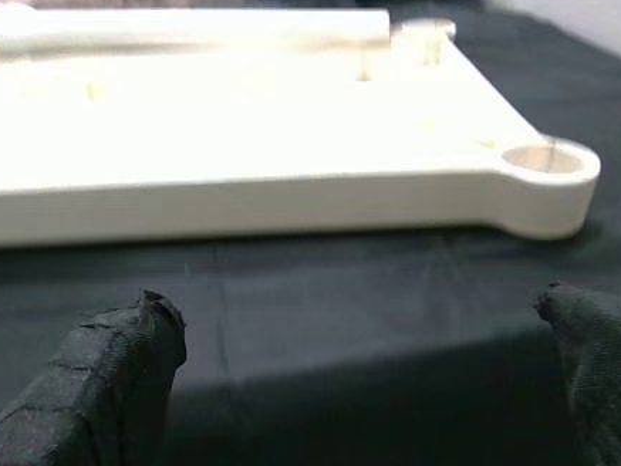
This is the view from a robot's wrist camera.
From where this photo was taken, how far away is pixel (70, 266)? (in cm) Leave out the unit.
30.6
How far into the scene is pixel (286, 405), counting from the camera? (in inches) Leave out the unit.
9.2
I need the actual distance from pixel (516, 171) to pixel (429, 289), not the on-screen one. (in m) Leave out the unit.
0.094
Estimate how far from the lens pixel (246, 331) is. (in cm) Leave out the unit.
25.4
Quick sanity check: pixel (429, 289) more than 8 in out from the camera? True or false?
true
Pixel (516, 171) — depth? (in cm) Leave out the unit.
31.8
